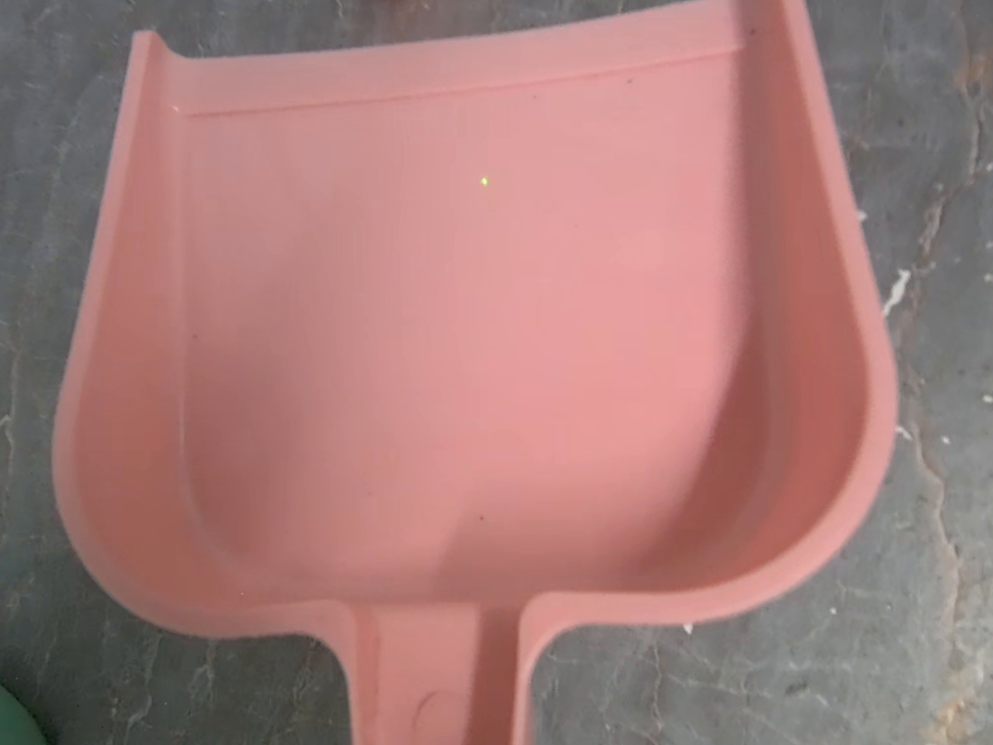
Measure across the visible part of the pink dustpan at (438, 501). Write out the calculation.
Actual size ≈ 12.5 cm
Endpoints: (77, 551), (895, 439)
Size in the image = √((895 − 77)² + (551 − 439)²) = 826 px
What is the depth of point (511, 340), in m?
0.136
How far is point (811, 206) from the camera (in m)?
0.115
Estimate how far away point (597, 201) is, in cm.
14.0
